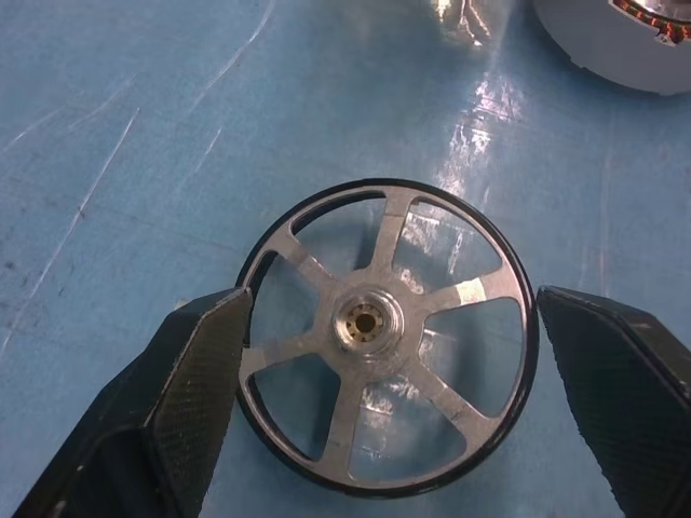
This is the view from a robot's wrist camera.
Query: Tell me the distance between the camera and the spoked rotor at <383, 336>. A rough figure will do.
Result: 11 cm
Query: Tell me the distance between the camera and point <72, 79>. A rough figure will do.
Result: 16 cm
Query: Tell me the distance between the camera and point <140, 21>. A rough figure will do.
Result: 17 cm
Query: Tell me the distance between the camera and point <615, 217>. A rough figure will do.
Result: 15 cm
